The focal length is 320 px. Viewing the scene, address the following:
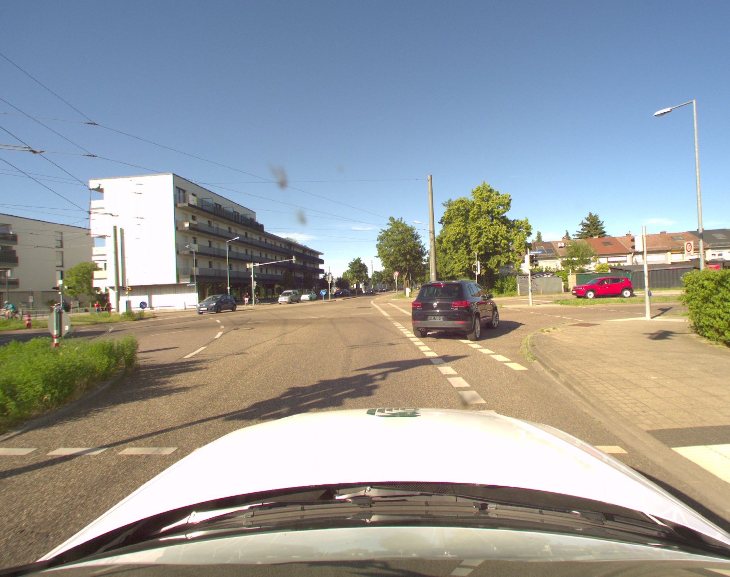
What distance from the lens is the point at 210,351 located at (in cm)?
824

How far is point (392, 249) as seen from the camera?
4942 centimetres

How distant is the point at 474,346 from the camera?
771 centimetres

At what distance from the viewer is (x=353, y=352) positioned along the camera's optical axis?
7557mm

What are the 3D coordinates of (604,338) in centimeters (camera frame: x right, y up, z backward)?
(564, -115, -715)

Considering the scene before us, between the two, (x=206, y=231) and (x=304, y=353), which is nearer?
(x=304, y=353)

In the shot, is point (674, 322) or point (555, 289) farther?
point (555, 289)

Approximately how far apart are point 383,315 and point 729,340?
12518 millimetres

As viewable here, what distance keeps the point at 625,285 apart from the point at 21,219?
7143 centimetres

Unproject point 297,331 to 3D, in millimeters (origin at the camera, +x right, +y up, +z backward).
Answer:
(-2349, -1496, -11581)

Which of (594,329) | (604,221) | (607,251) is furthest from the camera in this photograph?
(604,221)

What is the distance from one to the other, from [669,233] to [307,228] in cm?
5744

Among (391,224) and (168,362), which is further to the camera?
(391,224)

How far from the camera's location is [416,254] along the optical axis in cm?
5037

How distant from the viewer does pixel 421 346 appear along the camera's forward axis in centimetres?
799

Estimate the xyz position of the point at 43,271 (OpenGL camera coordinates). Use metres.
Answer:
(-46.18, 2.43, -50.29)

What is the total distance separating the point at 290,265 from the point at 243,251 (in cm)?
1635

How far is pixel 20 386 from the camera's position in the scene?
4.45 meters

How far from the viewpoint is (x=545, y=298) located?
79.5ft

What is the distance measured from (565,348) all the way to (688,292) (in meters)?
3.53

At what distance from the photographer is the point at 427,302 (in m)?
8.30

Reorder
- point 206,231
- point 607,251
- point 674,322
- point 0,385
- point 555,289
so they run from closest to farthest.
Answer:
point 0,385 → point 674,322 → point 555,289 → point 206,231 → point 607,251

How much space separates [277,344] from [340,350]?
2.14 m
